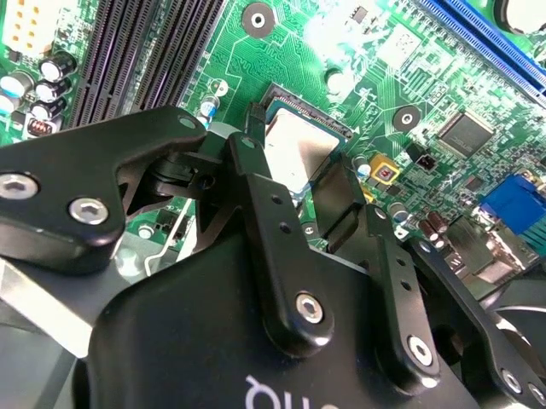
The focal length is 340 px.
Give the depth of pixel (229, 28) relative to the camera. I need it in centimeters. approximately 12.4 centimeters
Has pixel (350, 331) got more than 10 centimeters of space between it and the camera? no
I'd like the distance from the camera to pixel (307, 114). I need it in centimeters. approximately 14.1 centimeters
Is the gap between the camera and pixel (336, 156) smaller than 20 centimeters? yes
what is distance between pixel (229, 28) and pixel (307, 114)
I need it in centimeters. approximately 4.5 centimeters
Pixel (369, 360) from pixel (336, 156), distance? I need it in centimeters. approximately 10.0 centimeters
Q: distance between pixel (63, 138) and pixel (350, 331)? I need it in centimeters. approximately 7.8 centimeters
